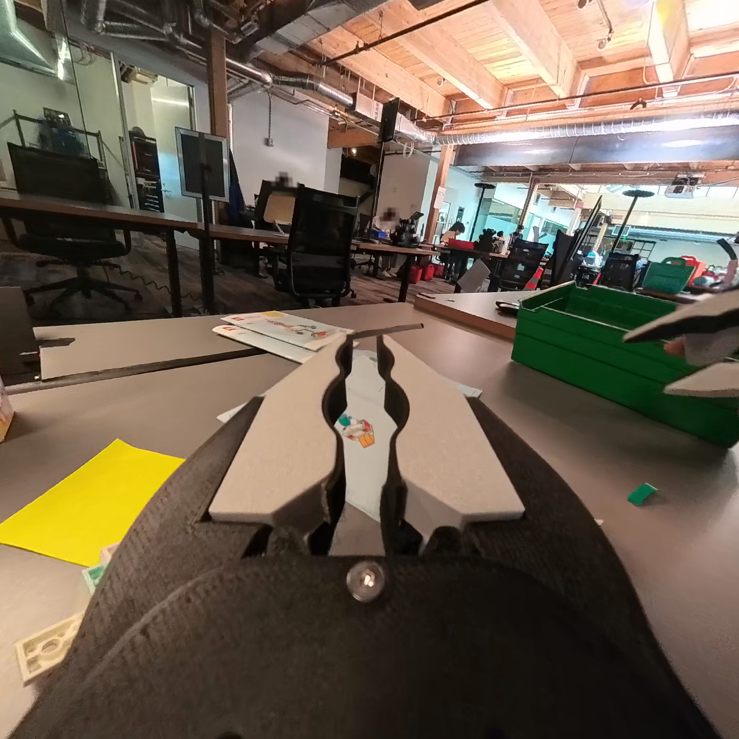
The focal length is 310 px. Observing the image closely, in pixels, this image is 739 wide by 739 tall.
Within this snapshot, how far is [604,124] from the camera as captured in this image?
4555 millimetres

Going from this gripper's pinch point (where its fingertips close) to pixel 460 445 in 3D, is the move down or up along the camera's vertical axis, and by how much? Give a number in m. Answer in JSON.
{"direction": "down", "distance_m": 0.035}

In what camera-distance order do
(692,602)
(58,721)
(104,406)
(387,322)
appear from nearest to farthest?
1. (58,721)
2. (692,602)
3. (104,406)
4. (387,322)

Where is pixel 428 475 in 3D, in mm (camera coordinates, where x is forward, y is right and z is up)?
(72, 14, -24)

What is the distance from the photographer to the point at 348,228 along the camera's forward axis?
2120 mm

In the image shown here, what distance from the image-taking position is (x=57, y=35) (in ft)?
11.411

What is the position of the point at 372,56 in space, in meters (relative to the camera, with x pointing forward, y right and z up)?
(4.980, 0.040, 5.035)

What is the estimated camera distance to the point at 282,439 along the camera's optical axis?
0.081 meters

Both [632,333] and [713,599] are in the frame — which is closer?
[713,599]

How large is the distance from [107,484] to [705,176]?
312.32 inches

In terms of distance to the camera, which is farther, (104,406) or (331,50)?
(331,50)

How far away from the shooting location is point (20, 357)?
0.314 metres

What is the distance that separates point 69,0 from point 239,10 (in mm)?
1788

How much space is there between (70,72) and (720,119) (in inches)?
319.16

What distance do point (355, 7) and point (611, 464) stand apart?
417.7cm

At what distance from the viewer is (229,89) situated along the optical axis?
16.103 ft

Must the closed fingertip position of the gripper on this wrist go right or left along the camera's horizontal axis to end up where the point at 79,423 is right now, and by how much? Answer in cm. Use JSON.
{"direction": "left", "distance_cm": 22.2}

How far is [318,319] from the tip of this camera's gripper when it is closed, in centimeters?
43.7

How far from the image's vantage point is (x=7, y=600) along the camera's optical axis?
133 millimetres

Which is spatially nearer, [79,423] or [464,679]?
[464,679]

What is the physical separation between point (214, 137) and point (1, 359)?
1.842 metres

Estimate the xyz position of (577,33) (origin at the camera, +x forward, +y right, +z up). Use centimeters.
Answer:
(397.0, 266.9, 430.0)

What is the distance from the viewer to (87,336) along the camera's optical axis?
1.235 feet

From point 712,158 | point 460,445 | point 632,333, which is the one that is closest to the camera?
point 460,445

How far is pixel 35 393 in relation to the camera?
263mm

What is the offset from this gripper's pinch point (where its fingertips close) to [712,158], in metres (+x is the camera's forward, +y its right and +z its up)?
(4.077, 4.681, 2.860)

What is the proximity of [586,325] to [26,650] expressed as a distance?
0.533 m
